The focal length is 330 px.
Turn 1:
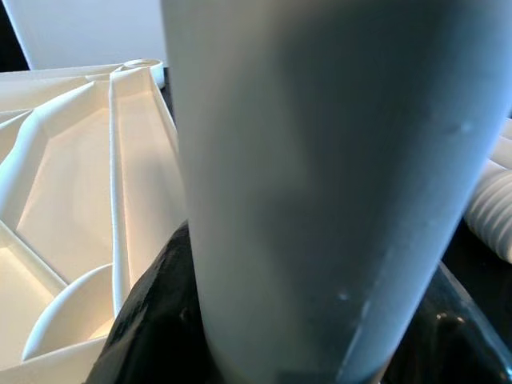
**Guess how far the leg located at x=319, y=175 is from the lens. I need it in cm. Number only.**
5

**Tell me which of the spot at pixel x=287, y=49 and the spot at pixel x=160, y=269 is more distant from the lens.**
spot at pixel x=160, y=269

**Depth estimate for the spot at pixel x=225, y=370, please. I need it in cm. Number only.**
6

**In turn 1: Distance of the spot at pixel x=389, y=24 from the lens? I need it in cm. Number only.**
4

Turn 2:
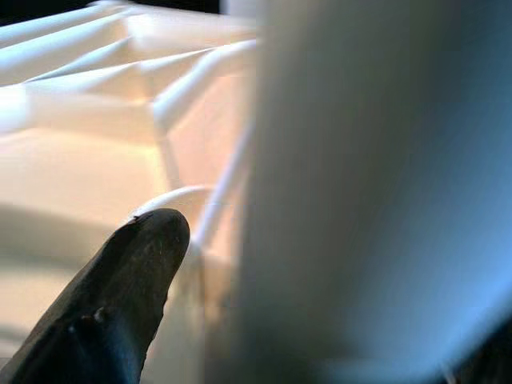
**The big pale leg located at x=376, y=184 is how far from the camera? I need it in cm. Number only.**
6

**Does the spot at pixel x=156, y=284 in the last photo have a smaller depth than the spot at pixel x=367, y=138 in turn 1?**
Nope.

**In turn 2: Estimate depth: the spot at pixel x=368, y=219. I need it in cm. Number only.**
6

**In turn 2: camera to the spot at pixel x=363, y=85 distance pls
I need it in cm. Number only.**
6

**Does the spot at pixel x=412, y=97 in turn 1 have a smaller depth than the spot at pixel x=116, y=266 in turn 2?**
Yep.

